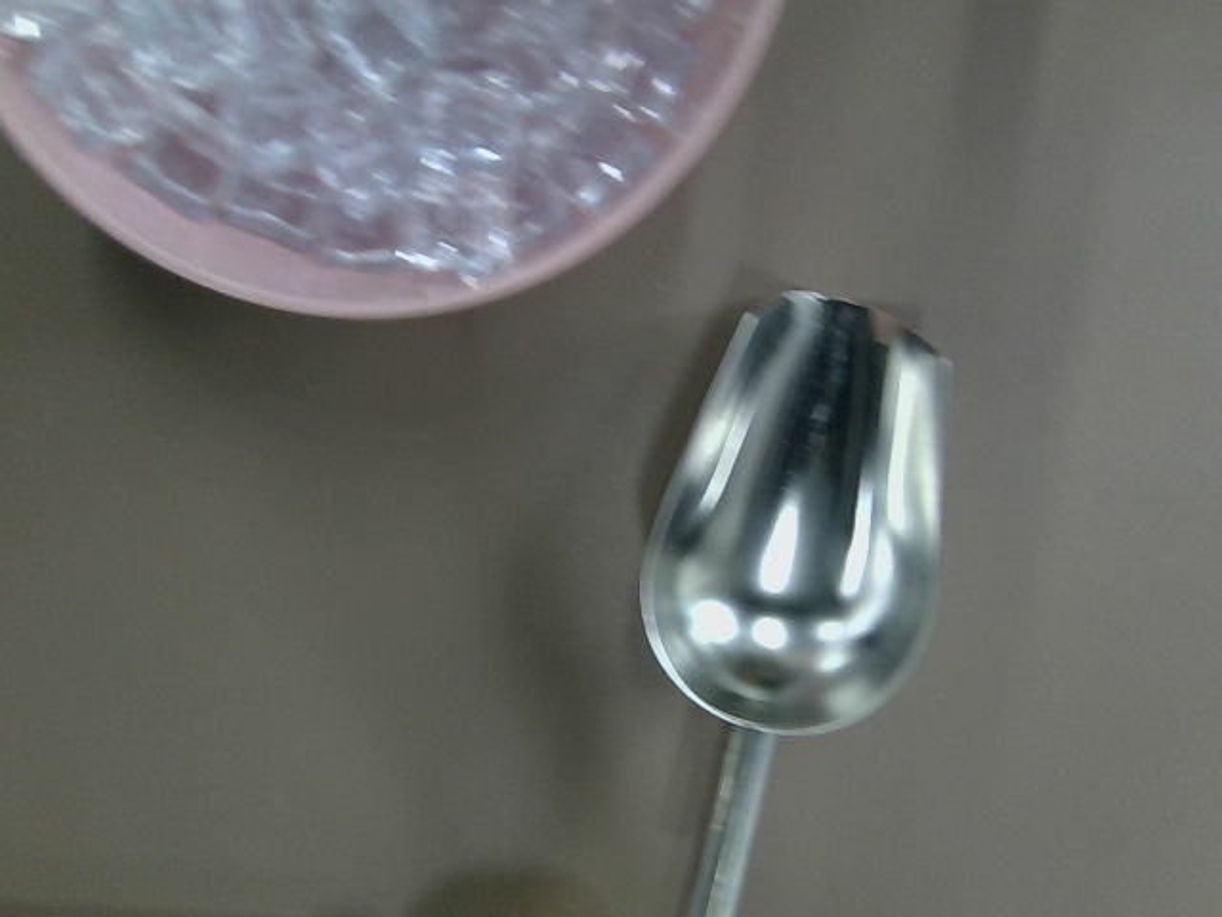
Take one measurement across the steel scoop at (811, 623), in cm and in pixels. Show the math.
True span ≈ 10.0 cm
Endpoints: (644, 562), (913, 661)
Span in pixels = sqrt((913 - 644)^2 + (661 - 562)^2) = 287 px
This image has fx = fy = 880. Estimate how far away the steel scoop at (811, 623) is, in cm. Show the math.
Distance = focal length * true span / span in pixels = 880 * 10.0 / 287 = 30.7 cm
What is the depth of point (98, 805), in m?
0.346
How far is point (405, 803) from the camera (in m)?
0.349
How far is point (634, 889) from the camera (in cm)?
36.0
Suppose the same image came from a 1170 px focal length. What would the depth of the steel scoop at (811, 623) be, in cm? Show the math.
Distance = focal length * true span / span in pixels = 1170 * 10.0 / 287 = 40.8 cm
